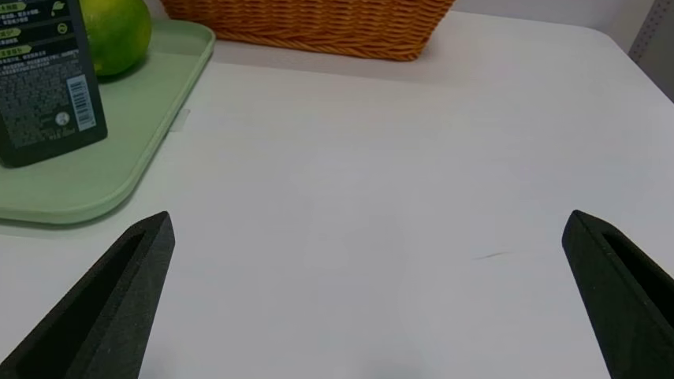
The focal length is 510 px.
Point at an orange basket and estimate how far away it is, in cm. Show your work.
Pixel: (355, 9)
Edges: (168, 11), (445, 11)
Apparent size = 445 - 168 = 277 px
Real size: about 23.5 cm
Distance = focal length * real size / apparent size = 510 * 23.5 / 277 = 43.3 cm
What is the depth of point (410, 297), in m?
0.243
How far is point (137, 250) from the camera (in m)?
0.100
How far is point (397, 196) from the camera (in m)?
0.301
